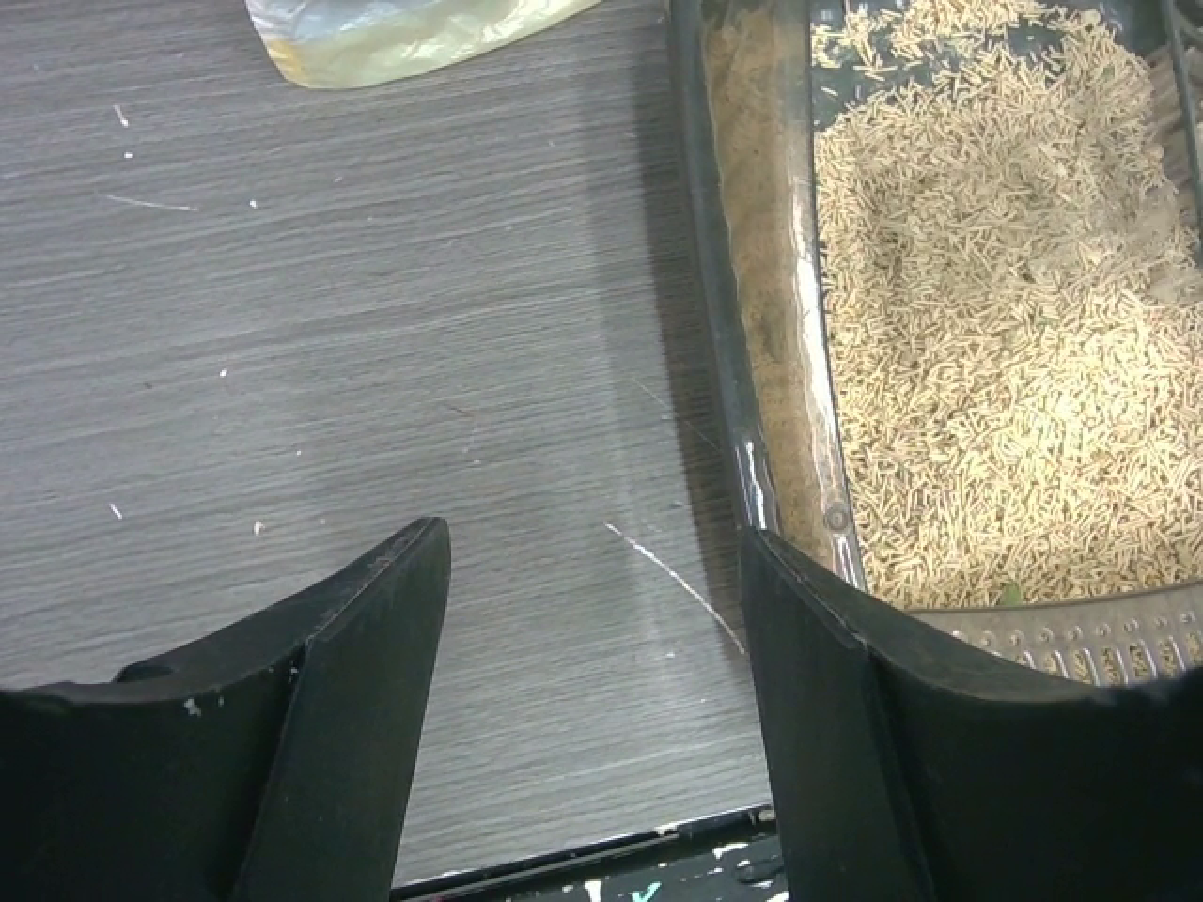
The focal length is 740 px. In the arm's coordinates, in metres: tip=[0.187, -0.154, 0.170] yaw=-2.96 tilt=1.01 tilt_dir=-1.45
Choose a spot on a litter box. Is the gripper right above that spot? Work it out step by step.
Litter box: pixel (1117, 639)
Where the gripper would land: (558, 542)
Gap right in the picture ~ 0.179 m
Gap up in the picture ~ -0.032 m
Picture right, in the arm's axes = (cos(yaw), sin(yaw)) = (cos(-2.96), sin(-2.96)) = (-0.984, -0.181)
Picture up, in the arm's axes = (-sin(yaw), cos(yaw)) = (0.181, -0.984)
Move = gap right * picture right + gap up * picture up = 0.179 * (-0.984, -0.181) + (-0.032) * (0.181, -0.984) = (-0.182, -0.001) m
New position = tip + move = (0.187, -0.154) + (-0.182, -0.001) = (0.005, -0.155) m
Distance to move = sqrt((-0.182)**2 + (-0.001)**2) = 0.182 m
Lined up (within 0.02 m)? 0.182 >= 0.02, so no
